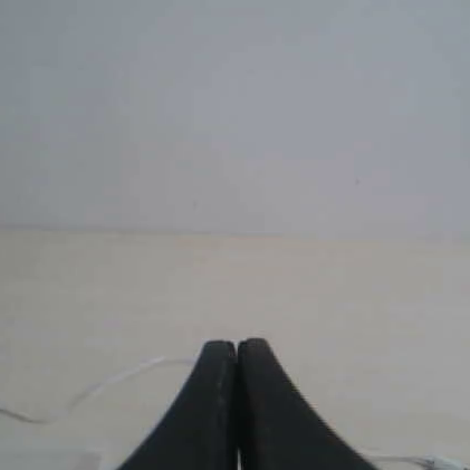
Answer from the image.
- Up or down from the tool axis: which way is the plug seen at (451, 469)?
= down
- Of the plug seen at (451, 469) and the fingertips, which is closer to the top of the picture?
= the fingertips
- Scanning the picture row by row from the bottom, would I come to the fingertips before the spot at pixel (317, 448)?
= no
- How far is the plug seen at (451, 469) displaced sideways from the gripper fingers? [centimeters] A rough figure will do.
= right by 16
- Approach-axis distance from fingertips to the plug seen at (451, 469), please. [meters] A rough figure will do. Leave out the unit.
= 0.20
